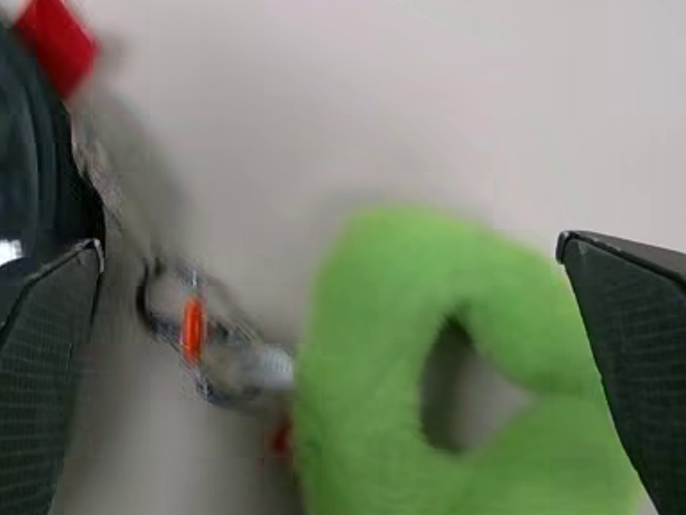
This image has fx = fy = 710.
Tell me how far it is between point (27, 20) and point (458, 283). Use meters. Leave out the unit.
0.109

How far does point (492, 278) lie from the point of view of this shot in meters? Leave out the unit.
0.137

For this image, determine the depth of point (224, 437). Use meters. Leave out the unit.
0.133

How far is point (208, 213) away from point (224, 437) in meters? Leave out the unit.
0.048

